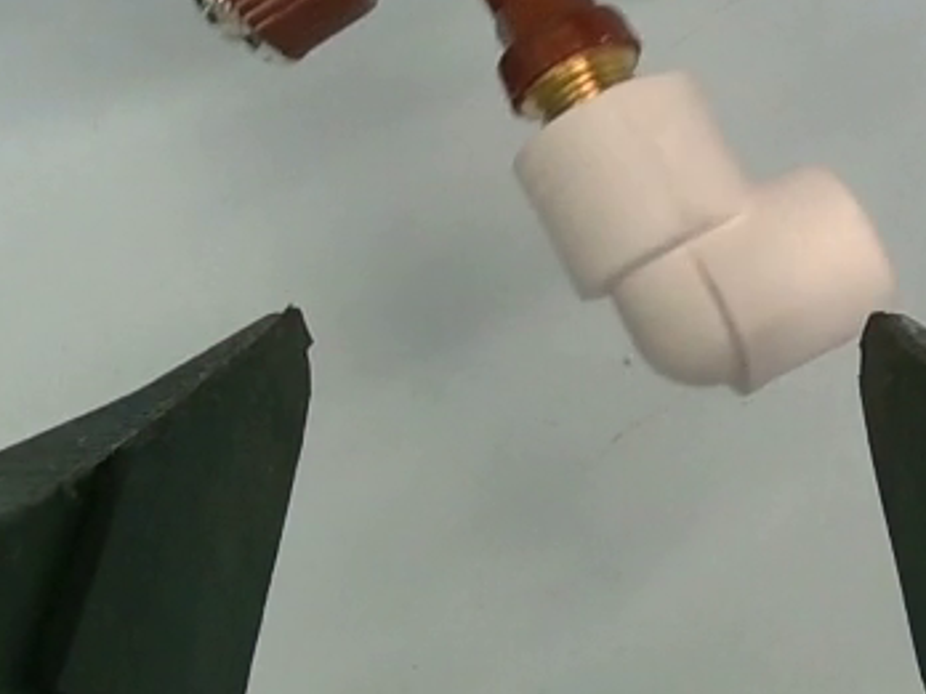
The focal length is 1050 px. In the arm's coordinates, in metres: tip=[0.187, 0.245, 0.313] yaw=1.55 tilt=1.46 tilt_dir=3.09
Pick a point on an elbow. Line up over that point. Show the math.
Elbow: pixel (698, 245)
Going straight down, the gripper lands at: (413, 666)
Offset right in the image ≈ 0.022 m
Offset up in the image ≈ 0.024 m
Image right, in the arm's axes = (cos(yaw), sin(yaw)) = (cos(1.55), sin(1.55)) = (0.021, 1.000)
Image up, in the arm's axes = (-sin(yaw), cos(yaw)) = (-1.000, 0.021)
Move = offset right × image right + offset up × image up = 0.022 × (0.021, 1.000) + 0.024 × (-1.000, 0.021) = (-0.024, 0.023) m
Target = tip + move = (0.187, 0.245) + (-0.024, 0.023) = (0.163, 0.268) m
Distance to move = √((-0.024)² + 0.023²) = 0.033 m
Already lined up (within 0.02 m)? 0.033 ≥ 0.02, so no
